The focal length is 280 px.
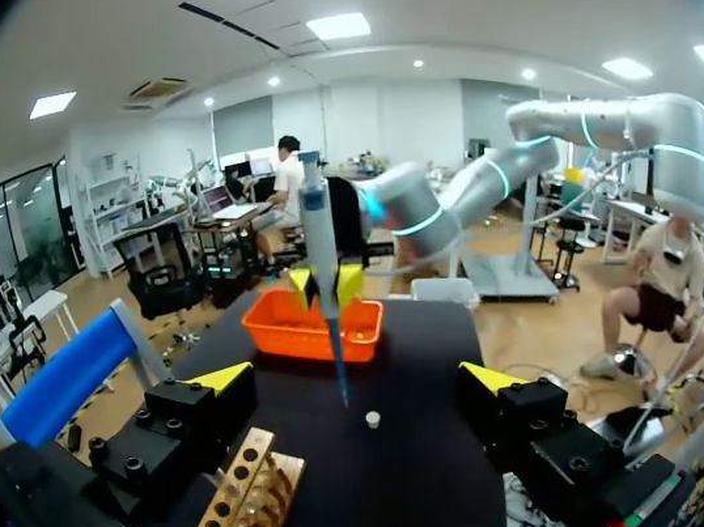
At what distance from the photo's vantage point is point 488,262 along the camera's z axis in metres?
2.432

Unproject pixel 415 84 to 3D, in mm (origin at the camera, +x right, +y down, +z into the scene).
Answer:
(1173, -3337, 4296)

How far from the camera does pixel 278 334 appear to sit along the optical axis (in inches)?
21.48

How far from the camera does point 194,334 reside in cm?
182.8

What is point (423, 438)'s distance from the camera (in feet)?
1.219

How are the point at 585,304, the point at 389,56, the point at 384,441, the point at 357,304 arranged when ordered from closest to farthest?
the point at 384,441, the point at 357,304, the point at 585,304, the point at 389,56

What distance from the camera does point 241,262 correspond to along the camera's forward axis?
2.717 m

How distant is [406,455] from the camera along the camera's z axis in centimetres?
34.6

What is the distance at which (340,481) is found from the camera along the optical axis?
313mm

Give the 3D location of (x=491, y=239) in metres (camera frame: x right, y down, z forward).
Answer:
(1.810, -0.308, 3.289)

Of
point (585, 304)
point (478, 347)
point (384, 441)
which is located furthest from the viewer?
point (585, 304)

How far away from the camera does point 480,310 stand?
1.923 metres

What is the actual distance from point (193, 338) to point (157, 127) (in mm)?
4655

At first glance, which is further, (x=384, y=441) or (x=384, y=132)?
(x=384, y=132)

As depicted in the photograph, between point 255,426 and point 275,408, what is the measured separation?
54 millimetres

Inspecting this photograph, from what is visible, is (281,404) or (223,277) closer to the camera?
(281,404)

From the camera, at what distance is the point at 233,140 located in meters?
5.409

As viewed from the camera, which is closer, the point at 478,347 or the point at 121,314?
the point at 121,314

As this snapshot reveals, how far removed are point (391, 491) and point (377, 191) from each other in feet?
1.542

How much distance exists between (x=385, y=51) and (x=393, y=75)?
4.530 feet

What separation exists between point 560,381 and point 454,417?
1.347m

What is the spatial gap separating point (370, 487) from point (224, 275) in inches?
90.04

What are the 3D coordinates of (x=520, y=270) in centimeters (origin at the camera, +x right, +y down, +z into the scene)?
(150.1, 5.7, 216.2)
